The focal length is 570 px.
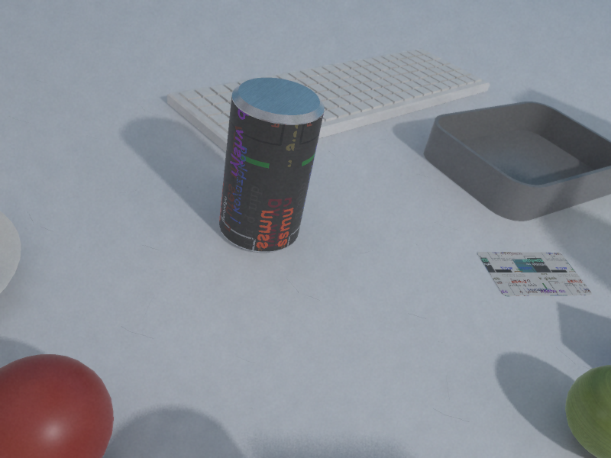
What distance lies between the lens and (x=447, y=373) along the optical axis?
0.387 metres

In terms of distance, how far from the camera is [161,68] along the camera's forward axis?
27.01 inches

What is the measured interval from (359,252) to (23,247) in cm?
25.7

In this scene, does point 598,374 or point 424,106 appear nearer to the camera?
point 598,374

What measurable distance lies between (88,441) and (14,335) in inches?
5.01

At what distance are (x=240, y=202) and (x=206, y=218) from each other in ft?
0.207

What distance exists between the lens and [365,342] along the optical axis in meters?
0.396

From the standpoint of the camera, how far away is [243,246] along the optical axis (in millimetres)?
445

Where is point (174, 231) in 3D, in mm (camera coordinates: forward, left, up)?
(454, 105, -2)

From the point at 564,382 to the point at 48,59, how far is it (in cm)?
61.8

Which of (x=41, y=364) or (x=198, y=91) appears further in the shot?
(x=198, y=91)

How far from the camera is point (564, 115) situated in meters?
0.680

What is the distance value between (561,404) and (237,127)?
28.9 centimetres

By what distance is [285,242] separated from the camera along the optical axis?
1.476 ft

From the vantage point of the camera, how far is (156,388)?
1.112ft

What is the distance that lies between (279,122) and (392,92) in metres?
0.367

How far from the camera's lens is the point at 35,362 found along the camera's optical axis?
0.869 ft

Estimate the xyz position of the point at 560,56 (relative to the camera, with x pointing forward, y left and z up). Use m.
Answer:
(1.002, -0.448, 0.305)

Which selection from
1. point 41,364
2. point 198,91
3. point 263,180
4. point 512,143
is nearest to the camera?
point 41,364

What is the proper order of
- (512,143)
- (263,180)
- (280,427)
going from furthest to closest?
(512,143) > (263,180) > (280,427)

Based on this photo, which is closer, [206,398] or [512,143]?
[206,398]

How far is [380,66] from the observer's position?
76.9 cm

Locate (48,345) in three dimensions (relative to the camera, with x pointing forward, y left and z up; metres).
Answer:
(0.350, 0.158, -0.072)
